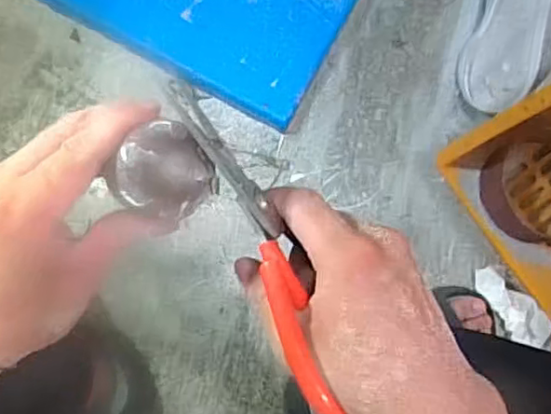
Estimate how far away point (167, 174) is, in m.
0.256
